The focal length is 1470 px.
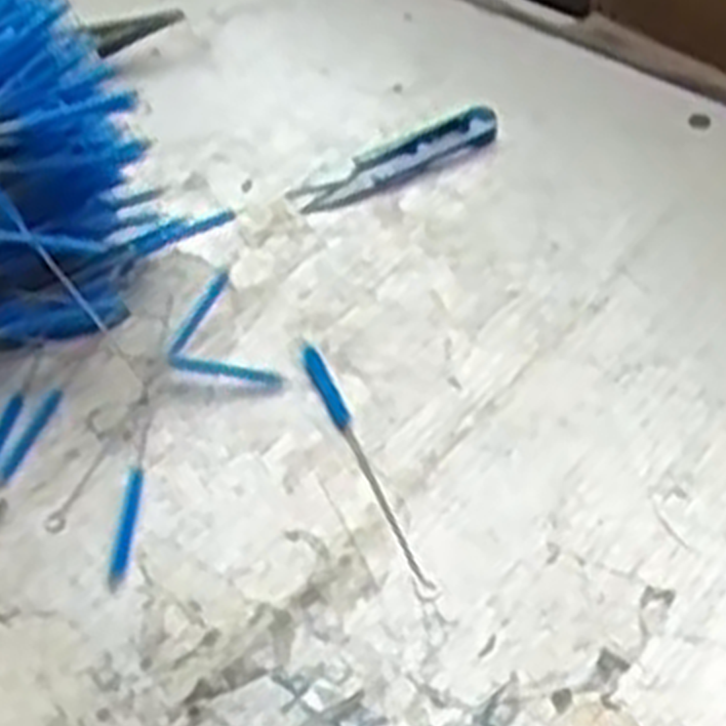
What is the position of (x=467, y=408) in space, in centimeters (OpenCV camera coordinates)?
(4.1, 1.8, 56.9)

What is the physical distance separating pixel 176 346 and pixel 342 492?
0.10m

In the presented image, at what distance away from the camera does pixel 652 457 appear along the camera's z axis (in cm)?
54.7

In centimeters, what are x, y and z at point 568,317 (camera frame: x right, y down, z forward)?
(8.5, -1.9, 60.3)

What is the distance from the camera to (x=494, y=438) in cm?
55.9

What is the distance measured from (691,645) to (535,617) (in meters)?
0.05

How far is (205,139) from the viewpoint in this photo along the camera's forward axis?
690 millimetres

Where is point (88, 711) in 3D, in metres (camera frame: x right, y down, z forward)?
(-0.088, 0.113, 0.482)

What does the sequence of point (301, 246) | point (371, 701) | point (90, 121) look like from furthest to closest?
point (301, 246) > point (90, 121) > point (371, 701)

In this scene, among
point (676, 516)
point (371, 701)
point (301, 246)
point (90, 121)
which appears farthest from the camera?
point (301, 246)

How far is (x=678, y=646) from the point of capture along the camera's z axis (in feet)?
1.60

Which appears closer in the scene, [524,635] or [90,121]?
[524,635]

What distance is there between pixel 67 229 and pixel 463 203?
176mm

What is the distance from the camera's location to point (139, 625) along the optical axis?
19.86 inches

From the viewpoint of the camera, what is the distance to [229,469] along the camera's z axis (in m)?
0.55

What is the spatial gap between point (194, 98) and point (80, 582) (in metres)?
0.28

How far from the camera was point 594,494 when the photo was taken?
53.4cm

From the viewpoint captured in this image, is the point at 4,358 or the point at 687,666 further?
the point at 4,358

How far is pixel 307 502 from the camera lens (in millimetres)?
541

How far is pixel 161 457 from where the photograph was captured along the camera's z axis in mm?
555

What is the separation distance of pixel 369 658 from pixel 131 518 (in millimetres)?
104

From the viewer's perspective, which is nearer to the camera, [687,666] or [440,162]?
[687,666]

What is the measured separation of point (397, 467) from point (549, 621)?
8.7cm
